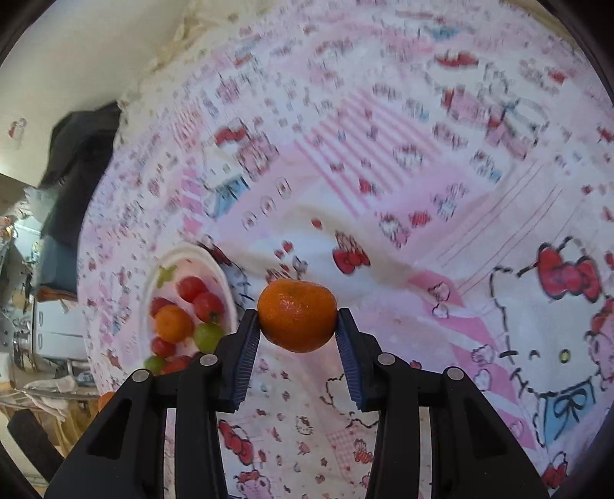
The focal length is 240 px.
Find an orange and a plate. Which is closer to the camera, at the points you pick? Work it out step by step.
Orange: pixel (297, 312), depth ≈ 10.5 cm
Plate: pixel (188, 258), depth ≈ 25.5 cm
Depths: 10.5 < 25.5
Answer: orange
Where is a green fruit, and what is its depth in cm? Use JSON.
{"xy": [207, 333], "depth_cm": 20.8}
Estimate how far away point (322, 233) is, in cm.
17.2
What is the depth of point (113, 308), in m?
0.339
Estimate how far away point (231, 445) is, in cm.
18.3
